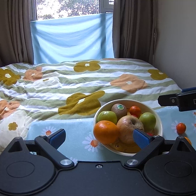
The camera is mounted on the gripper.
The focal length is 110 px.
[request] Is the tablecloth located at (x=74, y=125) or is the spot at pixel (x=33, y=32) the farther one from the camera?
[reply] the spot at pixel (x=33, y=32)
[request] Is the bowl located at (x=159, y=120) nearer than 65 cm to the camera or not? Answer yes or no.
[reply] yes
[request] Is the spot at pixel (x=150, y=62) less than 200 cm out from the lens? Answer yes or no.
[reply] yes
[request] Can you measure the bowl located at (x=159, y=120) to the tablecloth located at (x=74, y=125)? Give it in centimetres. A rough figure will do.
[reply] around 26 cm
